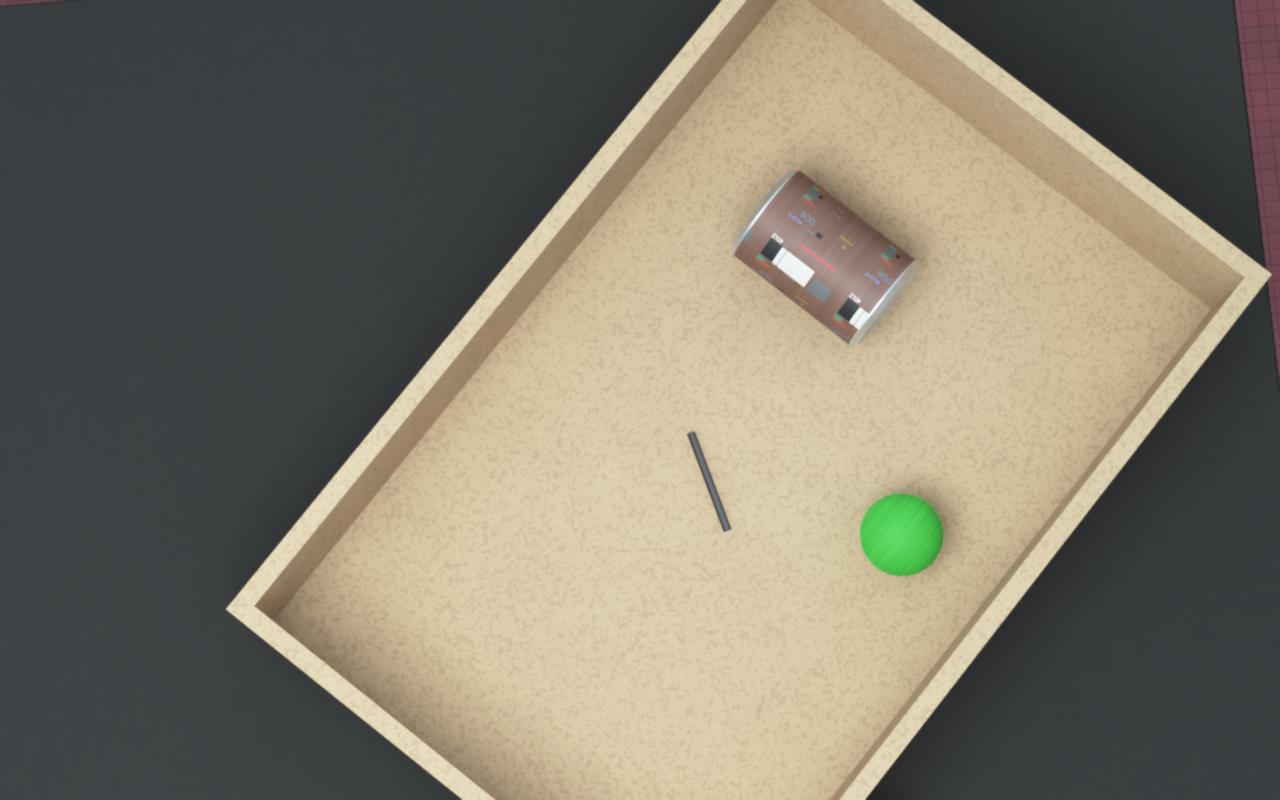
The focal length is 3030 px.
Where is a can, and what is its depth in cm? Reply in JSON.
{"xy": [824, 257], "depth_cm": 204.9}
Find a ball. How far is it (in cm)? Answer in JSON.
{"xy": [901, 534], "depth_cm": 203.9}
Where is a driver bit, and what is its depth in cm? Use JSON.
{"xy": [709, 481], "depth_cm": 209.5}
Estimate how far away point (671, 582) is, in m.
2.090
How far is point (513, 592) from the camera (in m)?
2.088
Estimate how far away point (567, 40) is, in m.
2.150
